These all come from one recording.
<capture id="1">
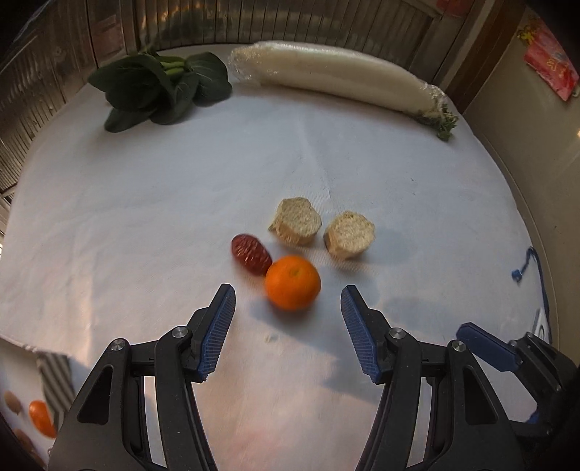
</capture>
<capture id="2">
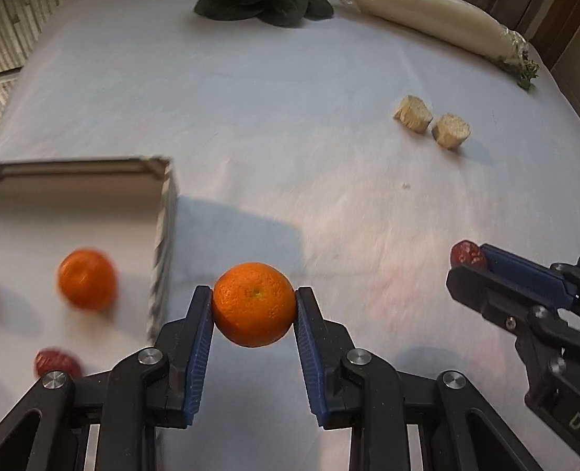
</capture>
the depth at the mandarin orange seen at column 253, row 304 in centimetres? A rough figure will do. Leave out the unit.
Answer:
11
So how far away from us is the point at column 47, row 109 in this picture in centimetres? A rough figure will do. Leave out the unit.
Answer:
21
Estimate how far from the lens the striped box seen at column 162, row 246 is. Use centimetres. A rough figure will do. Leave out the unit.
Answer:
15
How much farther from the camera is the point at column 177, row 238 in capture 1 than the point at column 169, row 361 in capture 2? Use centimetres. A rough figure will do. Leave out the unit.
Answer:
6
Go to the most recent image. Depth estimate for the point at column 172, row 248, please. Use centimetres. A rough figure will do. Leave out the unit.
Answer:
18
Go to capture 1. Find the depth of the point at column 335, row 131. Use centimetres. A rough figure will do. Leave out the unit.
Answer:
21
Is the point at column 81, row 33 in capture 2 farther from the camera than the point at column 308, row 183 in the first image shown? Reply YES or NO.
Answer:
YES.
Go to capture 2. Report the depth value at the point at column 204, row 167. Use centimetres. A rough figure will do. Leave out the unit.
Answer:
20
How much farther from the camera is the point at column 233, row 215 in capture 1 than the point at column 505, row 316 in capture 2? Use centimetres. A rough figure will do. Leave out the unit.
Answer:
5
